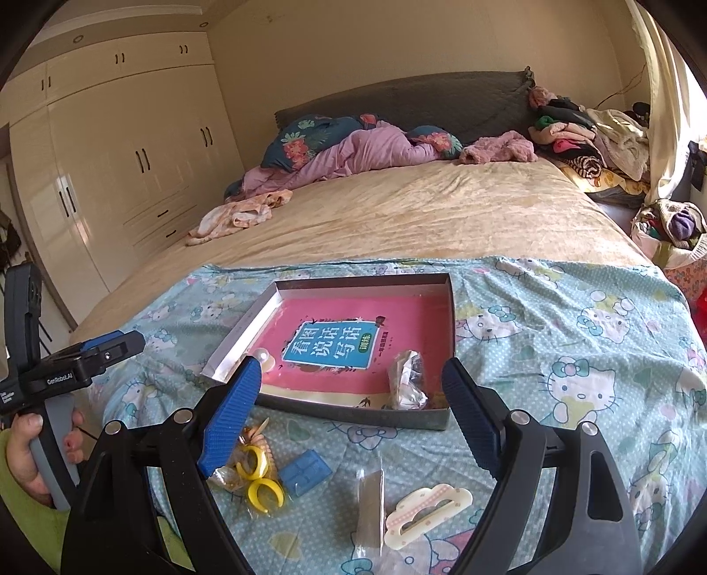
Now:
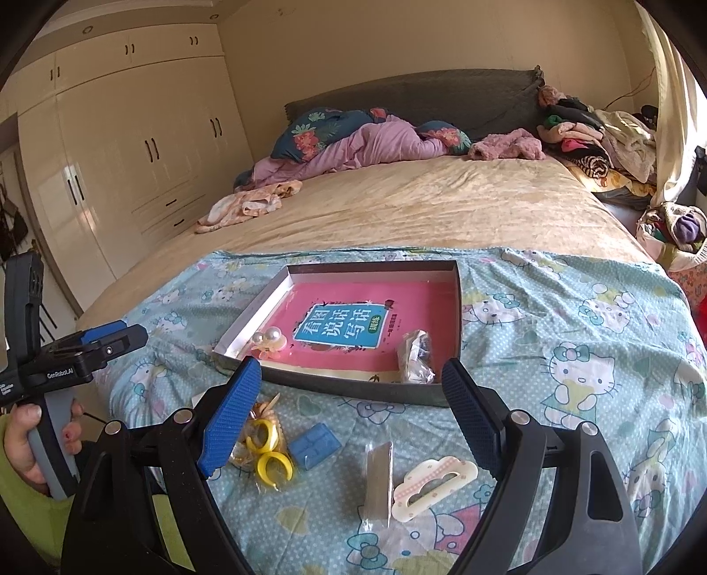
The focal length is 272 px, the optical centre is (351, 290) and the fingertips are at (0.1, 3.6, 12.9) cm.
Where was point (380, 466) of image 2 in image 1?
[372, 494]
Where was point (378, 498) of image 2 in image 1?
[370, 526]
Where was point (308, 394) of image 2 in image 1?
[297, 418]
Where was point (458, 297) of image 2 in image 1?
[452, 311]
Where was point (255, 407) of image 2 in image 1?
[245, 431]
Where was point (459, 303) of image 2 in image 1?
[453, 318]
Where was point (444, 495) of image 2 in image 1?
[438, 522]
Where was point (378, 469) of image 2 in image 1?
[369, 497]
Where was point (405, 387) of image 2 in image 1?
[396, 413]
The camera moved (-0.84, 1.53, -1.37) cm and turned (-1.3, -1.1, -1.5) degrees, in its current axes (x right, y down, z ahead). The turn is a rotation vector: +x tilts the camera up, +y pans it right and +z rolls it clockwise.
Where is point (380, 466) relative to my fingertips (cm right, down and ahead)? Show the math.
Match in image 1: (372, 494)
Lens distortion: too large to triangulate
Estimated depth ≈ 19.1 cm
Right of the camera ≈ 2.5 cm
Down from the camera ≈ 14.6 cm
Offset = (right, down, depth) - fingertips = (2.5, 14.6, 19.1) - (0.1, 3.6, 12.9) = (2.4, 11.0, 6.2) cm
If I closed now, would that point be between the fingertips? no
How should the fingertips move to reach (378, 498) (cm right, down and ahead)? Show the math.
Match in image 1: (370, 526)
Lens distortion: too large to triangulate
Estimated depth ≈ 17.0 cm
Right of the camera ≈ 2.2 cm
Down from the camera ≈ 16.6 cm
Offset = (right, down, depth) - fingertips = (2.2, 16.6, 17.0) - (0.1, 3.6, 12.9) = (2.1, 13.0, 4.1) cm
If I closed now, would that point be between the fingertips? no
